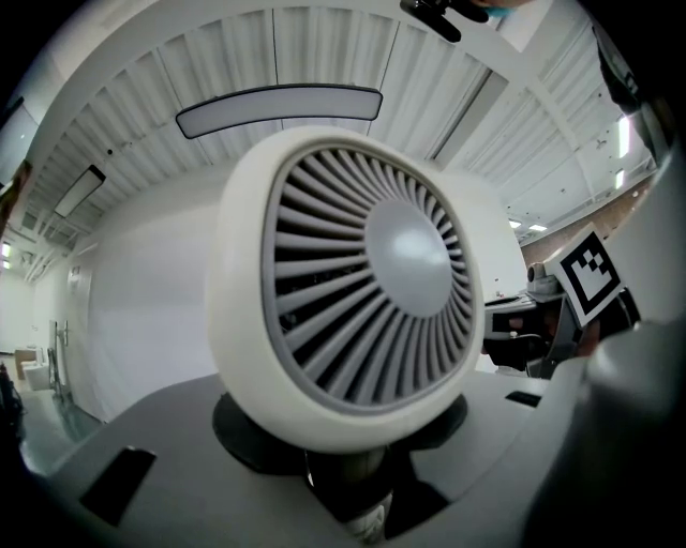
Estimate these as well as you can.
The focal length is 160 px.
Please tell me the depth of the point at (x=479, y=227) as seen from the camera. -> 1214 mm
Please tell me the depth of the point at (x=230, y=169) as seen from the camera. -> 1016 mm
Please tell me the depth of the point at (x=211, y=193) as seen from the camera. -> 948 mm
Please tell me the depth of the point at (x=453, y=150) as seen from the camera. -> 1095 mm
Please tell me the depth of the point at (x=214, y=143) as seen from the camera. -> 878 mm
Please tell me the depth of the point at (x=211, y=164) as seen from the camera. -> 1019 mm
